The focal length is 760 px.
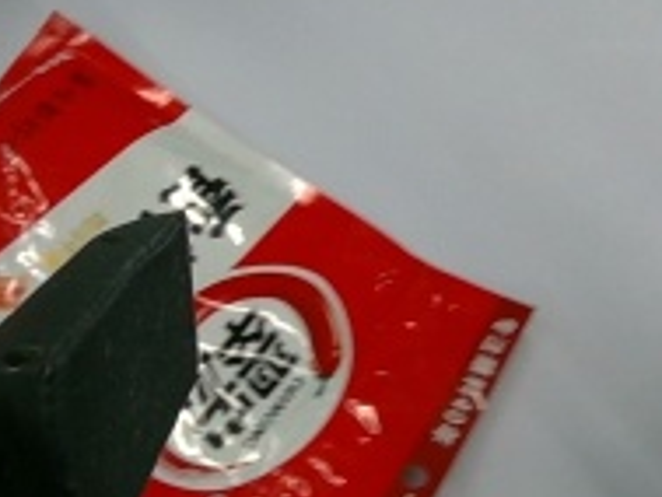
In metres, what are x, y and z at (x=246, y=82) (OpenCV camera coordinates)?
(-0.035, -0.072, 0.328)

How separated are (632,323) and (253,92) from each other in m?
0.18

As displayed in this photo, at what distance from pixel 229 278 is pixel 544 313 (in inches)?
4.71

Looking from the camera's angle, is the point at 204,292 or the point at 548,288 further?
the point at 548,288

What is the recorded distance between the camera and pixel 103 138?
285 mm

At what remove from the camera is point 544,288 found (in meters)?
0.29

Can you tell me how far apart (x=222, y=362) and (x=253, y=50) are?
14.8 cm

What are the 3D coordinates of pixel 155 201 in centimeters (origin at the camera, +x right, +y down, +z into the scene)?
(-6.2, -1.8, 28.2)

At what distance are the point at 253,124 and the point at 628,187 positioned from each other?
6.52 inches

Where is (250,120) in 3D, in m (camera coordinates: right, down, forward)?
(-0.033, -0.053, 0.317)

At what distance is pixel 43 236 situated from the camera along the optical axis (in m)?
0.26

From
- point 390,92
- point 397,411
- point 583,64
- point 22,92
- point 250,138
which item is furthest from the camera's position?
point 583,64

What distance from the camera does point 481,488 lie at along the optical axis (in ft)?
0.83

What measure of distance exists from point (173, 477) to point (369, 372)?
7.0cm

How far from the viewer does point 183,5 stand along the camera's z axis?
0.35 meters

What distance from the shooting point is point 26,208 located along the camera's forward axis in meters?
0.27

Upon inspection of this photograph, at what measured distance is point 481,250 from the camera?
300 millimetres

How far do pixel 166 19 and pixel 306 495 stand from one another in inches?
8.50

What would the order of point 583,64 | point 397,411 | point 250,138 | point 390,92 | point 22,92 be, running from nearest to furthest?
point 397,411, point 22,92, point 250,138, point 390,92, point 583,64

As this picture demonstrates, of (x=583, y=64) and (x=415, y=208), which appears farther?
(x=583, y=64)

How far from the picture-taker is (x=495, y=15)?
0.37m

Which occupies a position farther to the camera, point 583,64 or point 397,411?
point 583,64

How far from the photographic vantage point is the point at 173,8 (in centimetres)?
34.3
